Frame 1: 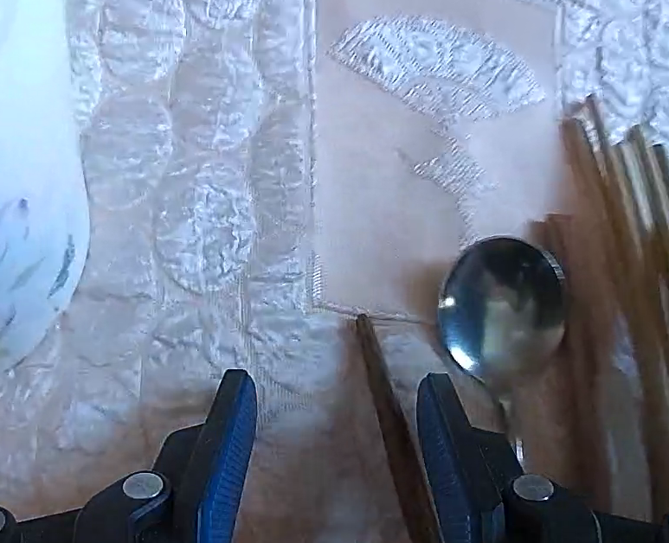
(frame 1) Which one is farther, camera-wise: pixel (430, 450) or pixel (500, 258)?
pixel (500, 258)
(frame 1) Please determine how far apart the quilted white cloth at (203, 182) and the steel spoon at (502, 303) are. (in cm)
9.1 centimetres
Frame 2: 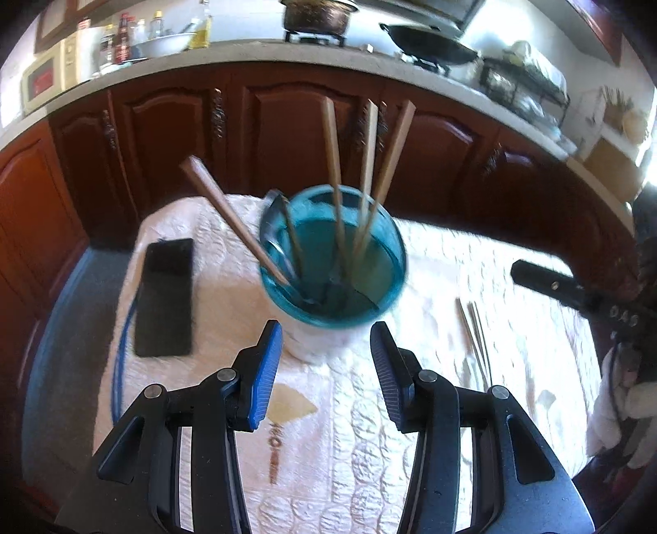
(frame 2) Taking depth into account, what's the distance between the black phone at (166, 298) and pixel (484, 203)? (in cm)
97.7 centimetres
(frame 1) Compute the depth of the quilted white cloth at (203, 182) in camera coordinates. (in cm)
15.2 centimetres
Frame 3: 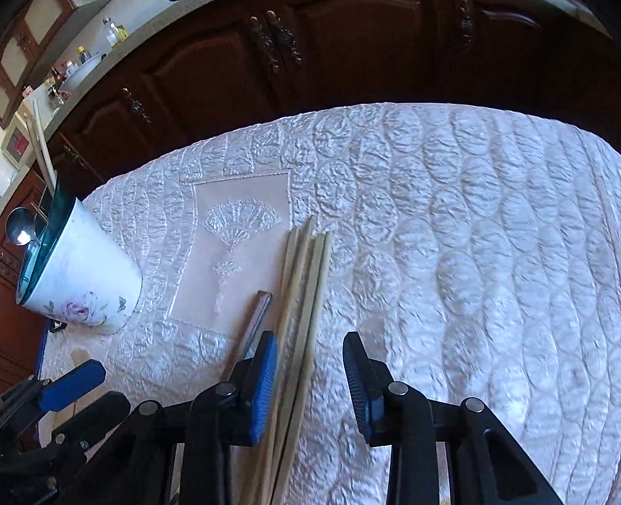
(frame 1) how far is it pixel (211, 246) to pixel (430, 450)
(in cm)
8.0 centimetres
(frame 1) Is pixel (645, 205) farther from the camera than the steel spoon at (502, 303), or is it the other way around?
pixel (645, 205)
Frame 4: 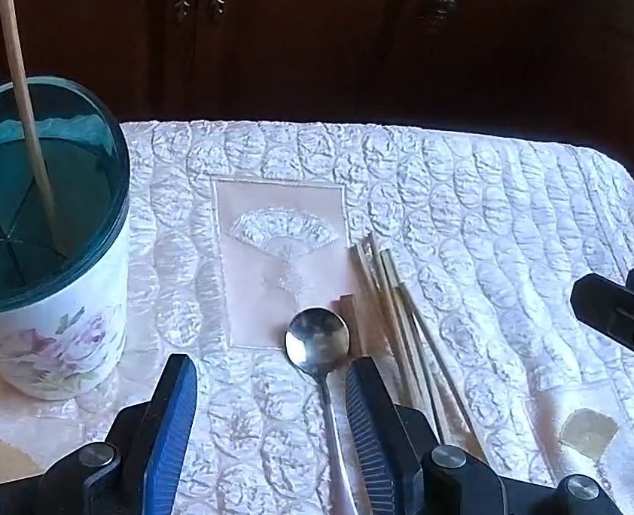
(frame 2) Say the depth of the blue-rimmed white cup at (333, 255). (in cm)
24.7 centimetres
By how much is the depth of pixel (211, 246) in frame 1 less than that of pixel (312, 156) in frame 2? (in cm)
52.3 centimetres
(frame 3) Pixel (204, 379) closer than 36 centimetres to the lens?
yep
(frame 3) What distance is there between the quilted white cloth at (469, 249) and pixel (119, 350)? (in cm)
30.7 centimetres
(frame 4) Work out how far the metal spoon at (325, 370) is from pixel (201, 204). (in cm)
14.7 centimetres
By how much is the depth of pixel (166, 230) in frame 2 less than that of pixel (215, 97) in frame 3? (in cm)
21.6 centimetres
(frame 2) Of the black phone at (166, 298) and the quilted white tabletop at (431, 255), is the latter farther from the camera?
yep
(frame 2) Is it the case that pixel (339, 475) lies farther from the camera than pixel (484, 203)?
nope
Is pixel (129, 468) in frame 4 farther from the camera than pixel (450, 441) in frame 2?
yep
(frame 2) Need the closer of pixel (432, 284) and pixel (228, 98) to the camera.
pixel (432, 284)
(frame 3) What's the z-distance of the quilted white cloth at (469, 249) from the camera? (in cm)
14.9 centimetres
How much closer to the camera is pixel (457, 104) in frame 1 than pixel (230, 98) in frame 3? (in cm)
36.2 centimetres
